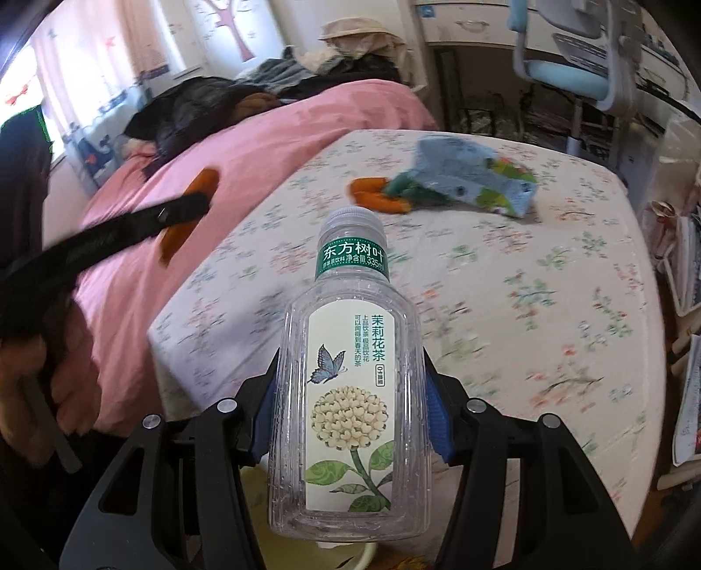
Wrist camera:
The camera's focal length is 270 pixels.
Not the pixel distance, the real one: how far is the spot at (281, 382) from the spot at (411, 155)?
about 0.363 m
What's the distance from my viewpoint to the spot at (251, 342)?
about 0.209 m
How much distance separates the camera from the spot at (281, 382)?
about 0.089 m
Tell me whether the spot at (357, 160) is closer to the camera than the spot at (327, 389).
no
Identify whichever of the spot at (370, 55) and the spot at (411, 155) lies farther from the camera.
the spot at (370, 55)
please estimate depth for the spot at (327, 87)
about 0.697 m
